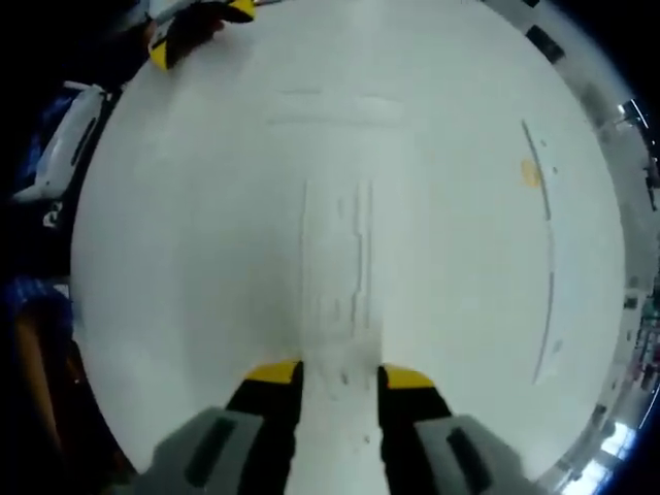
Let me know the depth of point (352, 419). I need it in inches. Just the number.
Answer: 4.5
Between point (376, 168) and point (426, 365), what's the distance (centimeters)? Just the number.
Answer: 13.7
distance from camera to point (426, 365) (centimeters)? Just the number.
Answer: 12.9
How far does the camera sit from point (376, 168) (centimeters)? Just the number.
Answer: 13.0
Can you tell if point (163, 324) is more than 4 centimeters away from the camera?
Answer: yes
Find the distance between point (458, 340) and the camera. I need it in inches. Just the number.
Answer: 5.2
